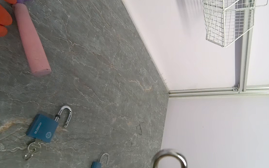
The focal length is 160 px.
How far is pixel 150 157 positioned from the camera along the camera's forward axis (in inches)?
25.76

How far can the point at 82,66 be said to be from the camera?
15.72 inches

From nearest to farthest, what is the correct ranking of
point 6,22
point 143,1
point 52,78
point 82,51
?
1. point 6,22
2. point 52,78
3. point 82,51
4. point 143,1

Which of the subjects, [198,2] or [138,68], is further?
[138,68]

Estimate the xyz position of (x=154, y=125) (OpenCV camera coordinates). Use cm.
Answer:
(9.3, 17.3, 70.9)

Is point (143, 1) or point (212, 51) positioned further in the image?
point (212, 51)

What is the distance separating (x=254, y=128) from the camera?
642 millimetres

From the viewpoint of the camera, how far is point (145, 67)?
66.2cm

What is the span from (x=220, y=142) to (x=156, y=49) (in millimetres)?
497

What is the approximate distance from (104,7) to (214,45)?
42.7 cm

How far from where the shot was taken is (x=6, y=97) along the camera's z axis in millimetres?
277

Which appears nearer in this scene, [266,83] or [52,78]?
[52,78]

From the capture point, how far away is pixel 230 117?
28.27 inches

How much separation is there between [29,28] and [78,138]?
0.21 meters

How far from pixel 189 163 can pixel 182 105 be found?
288mm

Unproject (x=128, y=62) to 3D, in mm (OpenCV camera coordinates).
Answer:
(-15, -68, 561)

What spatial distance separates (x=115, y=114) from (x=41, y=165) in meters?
0.21

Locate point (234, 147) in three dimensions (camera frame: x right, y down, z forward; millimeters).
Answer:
(445, 267, 642)

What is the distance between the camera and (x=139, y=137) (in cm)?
59.3

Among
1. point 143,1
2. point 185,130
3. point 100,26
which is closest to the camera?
point 100,26

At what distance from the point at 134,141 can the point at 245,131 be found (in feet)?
1.69

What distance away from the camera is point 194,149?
0.72 metres

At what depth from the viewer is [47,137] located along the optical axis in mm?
304
